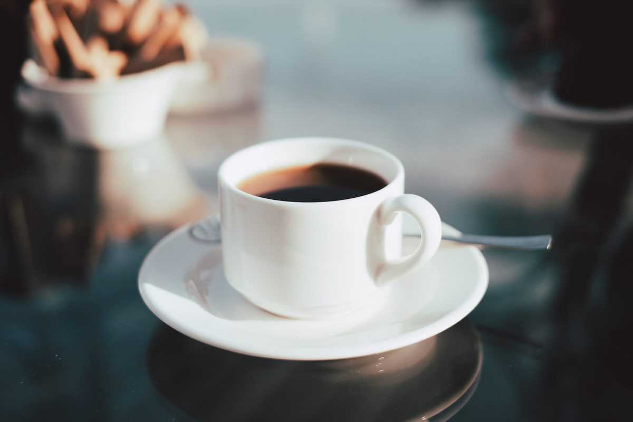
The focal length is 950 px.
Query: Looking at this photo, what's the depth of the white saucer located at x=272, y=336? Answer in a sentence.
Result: I'd estimate 13.8 inches.
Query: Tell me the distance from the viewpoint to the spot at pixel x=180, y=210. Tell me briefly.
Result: Somewhere near 19.1 inches.
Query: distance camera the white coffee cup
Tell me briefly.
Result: 13.7 inches, roughly.
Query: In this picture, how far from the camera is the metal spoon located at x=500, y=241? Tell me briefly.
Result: Approximately 15.5 inches.
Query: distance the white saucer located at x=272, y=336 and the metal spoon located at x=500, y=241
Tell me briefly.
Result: Somewhere around 4.2 inches.
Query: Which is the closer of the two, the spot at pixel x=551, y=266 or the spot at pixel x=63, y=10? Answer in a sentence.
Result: The spot at pixel x=551, y=266 is the nearer one.
